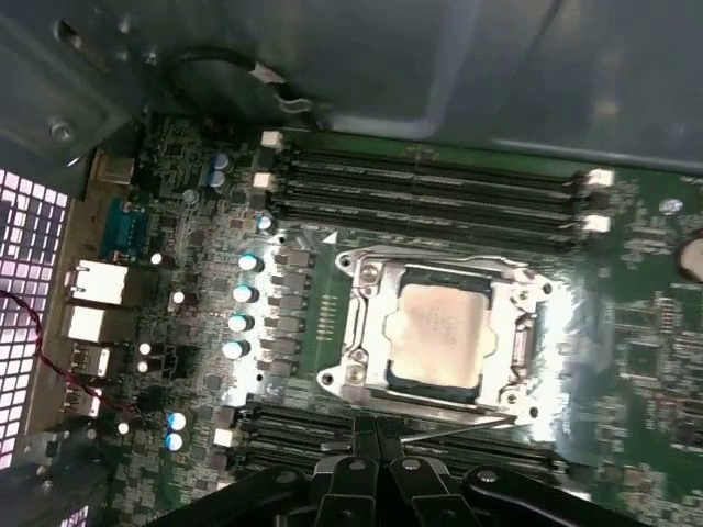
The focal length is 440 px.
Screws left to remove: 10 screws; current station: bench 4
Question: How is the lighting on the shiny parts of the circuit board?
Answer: The light is uneven, with bright glare reflecting off the board near the silver frame.

Question: Out of point x=51, y=132 and the green motherboard at x=637, y=350, which is closer in?
Answer: Point x=51, y=132

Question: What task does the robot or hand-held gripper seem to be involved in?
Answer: It seems to be working on the inside of a computer, perhaps assembling or taking apart parts around the processor socket.

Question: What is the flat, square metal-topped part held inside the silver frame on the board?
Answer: It is a computer processor (CPU) sitting in its socket.

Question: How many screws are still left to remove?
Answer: 10 screws

Question: From this vantage point, how far off is point x=245, y=503? Report lengths in m.
Answer: 0.097 m

